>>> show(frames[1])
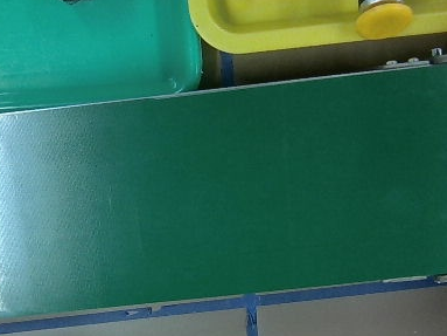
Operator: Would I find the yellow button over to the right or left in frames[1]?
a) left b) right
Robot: b
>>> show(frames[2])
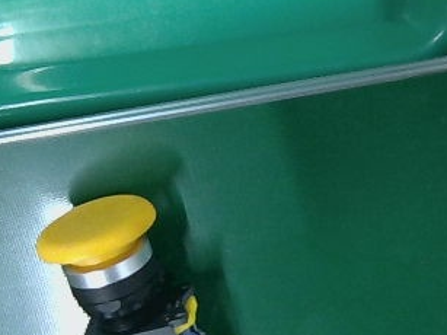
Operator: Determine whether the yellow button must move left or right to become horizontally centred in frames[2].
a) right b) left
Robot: a
